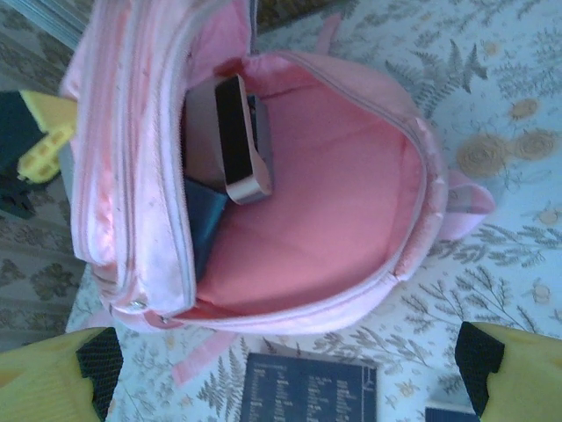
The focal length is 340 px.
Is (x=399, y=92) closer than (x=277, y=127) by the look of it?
Yes

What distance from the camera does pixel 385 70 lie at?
0.411 metres

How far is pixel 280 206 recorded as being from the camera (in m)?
0.375

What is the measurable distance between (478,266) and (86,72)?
34.4 cm

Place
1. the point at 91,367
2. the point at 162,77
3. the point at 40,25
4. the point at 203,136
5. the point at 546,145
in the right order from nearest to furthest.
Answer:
1. the point at 91,367
2. the point at 162,77
3. the point at 546,145
4. the point at 203,136
5. the point at 40,25

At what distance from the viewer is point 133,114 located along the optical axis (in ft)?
0.751

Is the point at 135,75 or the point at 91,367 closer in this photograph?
the point at 91,367

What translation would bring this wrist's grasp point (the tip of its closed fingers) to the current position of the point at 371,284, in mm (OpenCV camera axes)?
(66, 21, 168)

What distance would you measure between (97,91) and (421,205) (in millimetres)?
256

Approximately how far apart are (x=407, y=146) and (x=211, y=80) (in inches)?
10.72

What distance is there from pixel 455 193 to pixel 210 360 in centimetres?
32.3

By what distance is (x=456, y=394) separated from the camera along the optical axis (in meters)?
0.267

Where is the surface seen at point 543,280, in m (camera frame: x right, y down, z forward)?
(0.201, 0.054, 0.262)

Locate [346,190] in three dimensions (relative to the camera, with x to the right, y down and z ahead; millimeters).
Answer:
(62, -20, 340)

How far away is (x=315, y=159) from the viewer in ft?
1.239

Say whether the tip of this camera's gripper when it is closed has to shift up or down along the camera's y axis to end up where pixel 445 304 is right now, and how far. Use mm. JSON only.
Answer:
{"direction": "down", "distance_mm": 45}

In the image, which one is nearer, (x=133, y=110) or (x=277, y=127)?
(x=133, y=110)

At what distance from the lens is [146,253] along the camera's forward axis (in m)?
0.242

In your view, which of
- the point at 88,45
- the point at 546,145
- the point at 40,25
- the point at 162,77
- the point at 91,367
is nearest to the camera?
the point at 91,367

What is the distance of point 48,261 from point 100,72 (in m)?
0.523

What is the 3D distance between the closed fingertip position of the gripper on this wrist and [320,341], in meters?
0.266

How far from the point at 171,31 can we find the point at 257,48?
0.376 metres

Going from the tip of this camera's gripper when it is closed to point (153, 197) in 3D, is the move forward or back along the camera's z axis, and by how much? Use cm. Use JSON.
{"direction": "forward", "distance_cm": 13.8}

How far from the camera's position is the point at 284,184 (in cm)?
38.6

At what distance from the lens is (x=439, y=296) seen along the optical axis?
11.69 inches

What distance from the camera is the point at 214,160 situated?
407mm

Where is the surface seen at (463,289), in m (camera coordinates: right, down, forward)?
(0.153, 0.067, 0.289)
